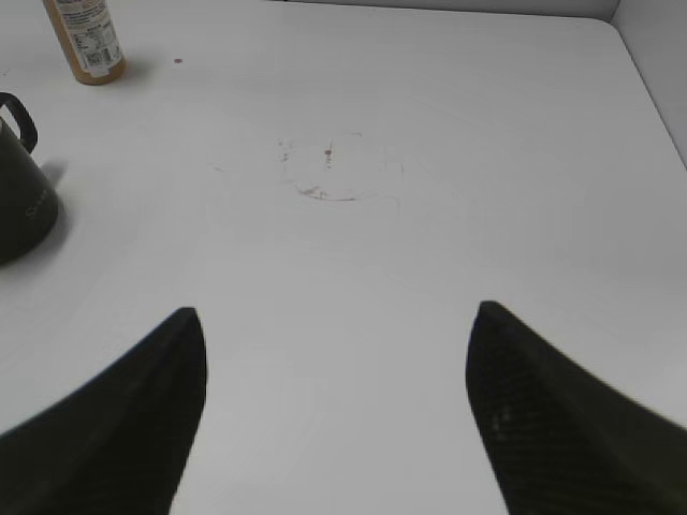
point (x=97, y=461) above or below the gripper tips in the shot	below
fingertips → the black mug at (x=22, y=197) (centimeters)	33
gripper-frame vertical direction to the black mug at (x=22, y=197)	down
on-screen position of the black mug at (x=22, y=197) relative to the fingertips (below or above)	above
